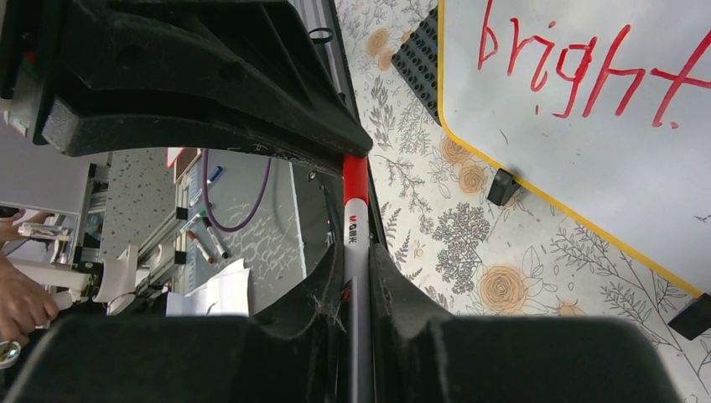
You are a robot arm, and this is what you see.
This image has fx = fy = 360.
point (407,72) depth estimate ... 42.1cm
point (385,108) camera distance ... 45.3cm
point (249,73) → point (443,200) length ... 27.5cm
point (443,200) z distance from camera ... 36.9cm
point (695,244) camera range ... 19.4cm
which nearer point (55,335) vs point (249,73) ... point (55,335)
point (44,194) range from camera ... 187.3cm
